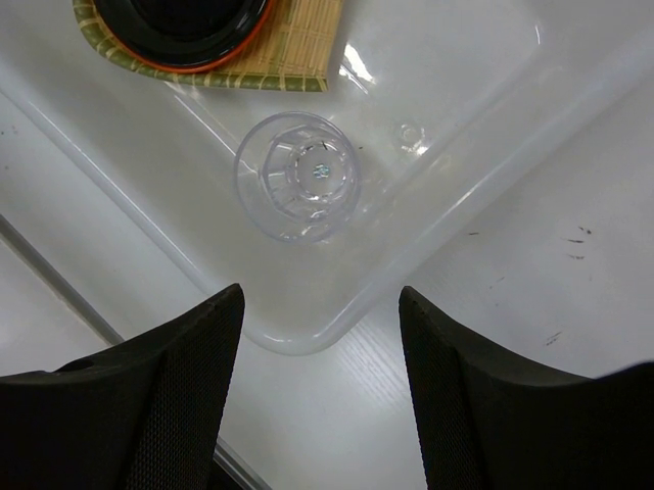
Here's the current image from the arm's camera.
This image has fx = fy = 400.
How deep is the black plate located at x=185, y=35 relative to the fingertips, in the gripper's pointing direction? Tell me briefly.
About 222 millimeters, forward only.
Where does the black plate sit, left or right, with respect to the gripper? Tell me briefly.
Left, no doubt.
